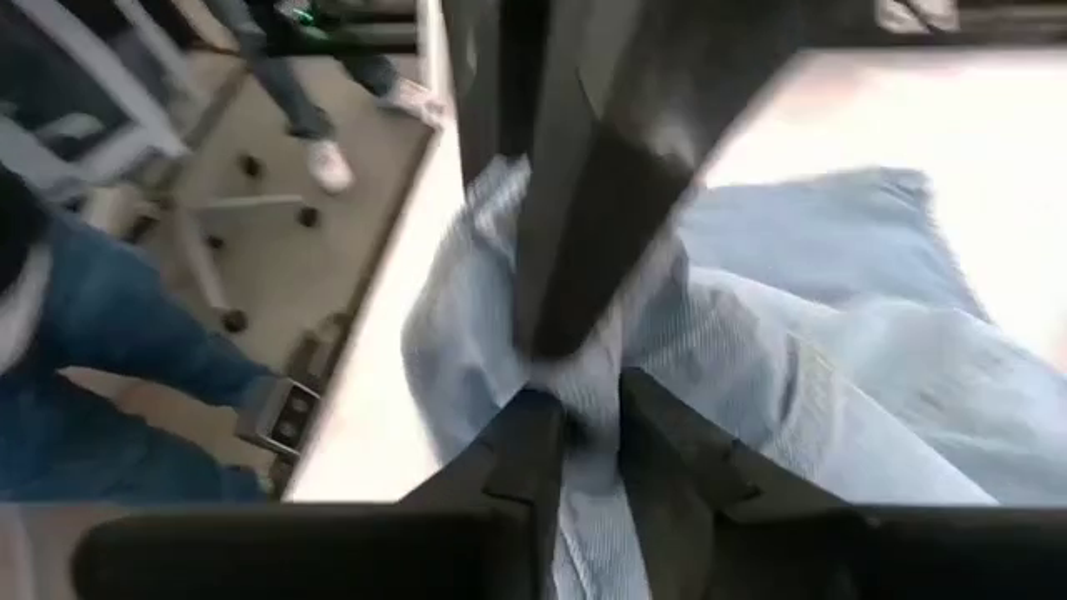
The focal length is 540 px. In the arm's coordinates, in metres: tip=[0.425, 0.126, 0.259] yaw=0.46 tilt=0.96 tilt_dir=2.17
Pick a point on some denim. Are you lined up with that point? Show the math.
Denim: at (582, 387)
Spot straight below the gripper: (589, 394)
Offset right in the picture ≈ 0.000 m
Offset up in the picture ≈ -0.006 m
Picture right, in the arm's axes = (cos(yaw), sin(yaw)) = (cos(0.46), sin(0.46)) = (0.896, 0.444)
Picture up, in the arm's axes = (-sin(yaw), cos(yaw)) = (-0.444, 0.896)
Move = offset right · picture right + offset up · picture up = 0.000 · (0.896, 0.444) + (-0.006) · (-0.444, 0.896) = (0.003, -0.005) m
New position = tip + move = (0.425, 0.126) + (0.003, -0.005) = (0.428, 0.121) m
Distance to move = √(0.003² + (-0.005)²) = 0.006 m
Lined up (within 0.02 m)? 0.006 < 0.02, so yes
